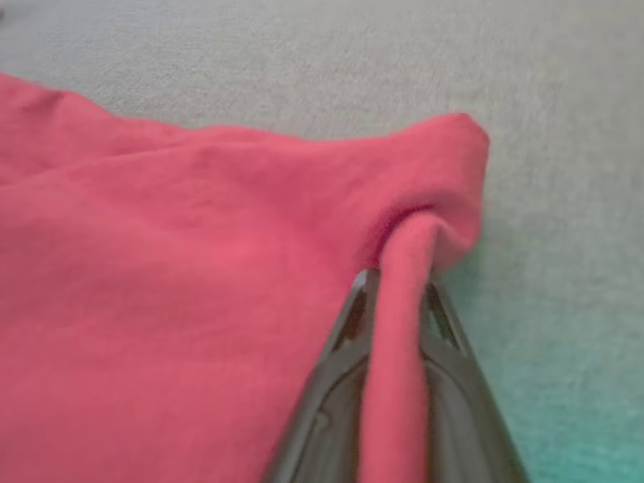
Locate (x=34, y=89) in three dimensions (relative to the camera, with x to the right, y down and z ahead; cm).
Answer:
(-9.8, -5.3, 17.2)

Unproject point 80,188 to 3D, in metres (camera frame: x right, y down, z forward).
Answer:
(-0.066, -0.015, 0.137)

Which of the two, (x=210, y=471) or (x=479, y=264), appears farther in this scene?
(x=479, y=264)

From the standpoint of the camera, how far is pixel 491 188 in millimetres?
137

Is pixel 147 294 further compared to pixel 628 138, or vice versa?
pixel 628 138

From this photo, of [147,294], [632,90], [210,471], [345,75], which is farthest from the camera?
[345,75]

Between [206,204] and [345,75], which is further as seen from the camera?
[345,75]

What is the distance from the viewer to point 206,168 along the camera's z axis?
13.2cm

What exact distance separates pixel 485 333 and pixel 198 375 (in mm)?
65

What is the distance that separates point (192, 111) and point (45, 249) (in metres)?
0.10

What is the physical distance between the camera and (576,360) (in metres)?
0.10

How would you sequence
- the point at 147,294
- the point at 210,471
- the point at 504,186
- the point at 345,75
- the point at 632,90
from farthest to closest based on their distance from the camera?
the point at 345,75 > the point at 632,90 > the point at 504,186 > the point at 147,294 > the point at 210,471

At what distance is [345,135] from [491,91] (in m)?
0.06

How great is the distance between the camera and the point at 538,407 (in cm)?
9.4

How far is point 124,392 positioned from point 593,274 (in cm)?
11.3

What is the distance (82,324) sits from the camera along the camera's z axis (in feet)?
0.36

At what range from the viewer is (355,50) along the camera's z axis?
0.701 ft

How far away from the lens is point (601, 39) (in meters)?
0.19

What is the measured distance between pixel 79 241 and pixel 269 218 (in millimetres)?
46

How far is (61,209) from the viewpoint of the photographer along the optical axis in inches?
5.06

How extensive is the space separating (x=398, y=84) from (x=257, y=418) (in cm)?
14.4

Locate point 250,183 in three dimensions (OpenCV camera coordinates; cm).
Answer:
(-1.9, -1.5, 12.7)

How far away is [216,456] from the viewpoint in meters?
0.09
